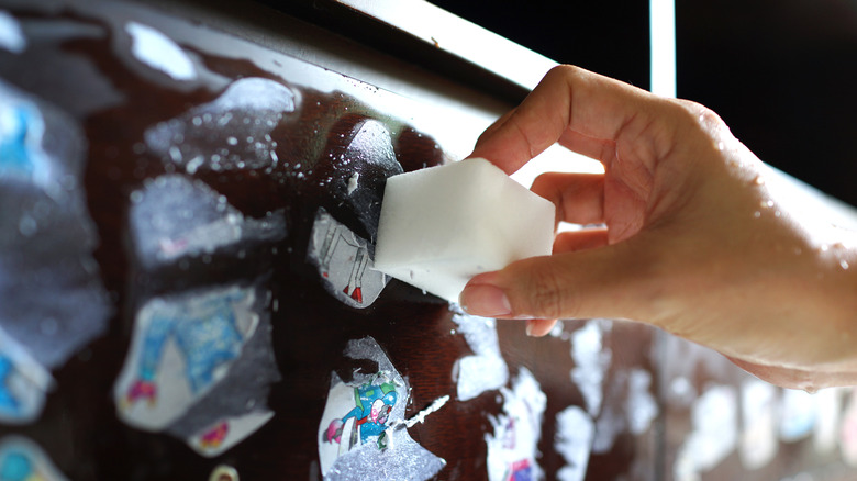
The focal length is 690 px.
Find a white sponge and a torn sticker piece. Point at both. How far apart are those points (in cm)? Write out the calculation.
White sponge: pixel (458, 226), depth ≈ 21.0 cm
Torn sticker piece: pixel (199, 367), depth ≈ 19.3 cm
Offset across the image ≈ 8.4 cm
Depth offset = 21.0 - 19.3 = 1.7 cm
Distance = √(offset across the image² + depth offset²) = √(8.4² + 1.7²) = 8.6 cm
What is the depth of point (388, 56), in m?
0.257
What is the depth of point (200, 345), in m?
0.193
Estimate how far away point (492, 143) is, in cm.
25.7
